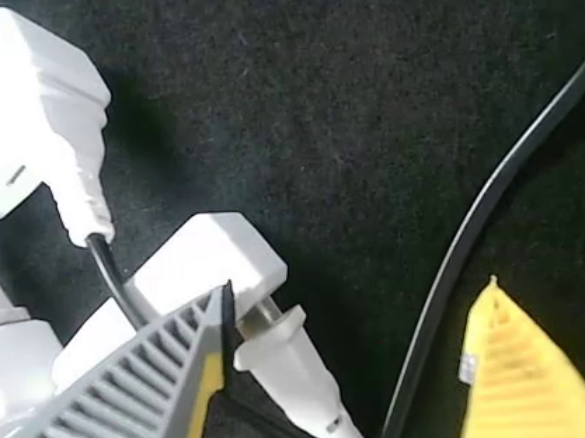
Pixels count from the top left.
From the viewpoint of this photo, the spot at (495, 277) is 0.141m away.
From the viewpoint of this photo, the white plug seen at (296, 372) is 0.133m away.
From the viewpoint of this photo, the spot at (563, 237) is 0.140m away.
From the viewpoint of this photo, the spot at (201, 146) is 0.158m away.
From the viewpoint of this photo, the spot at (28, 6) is 0.173m away.
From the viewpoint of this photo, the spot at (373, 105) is 0.151m away.
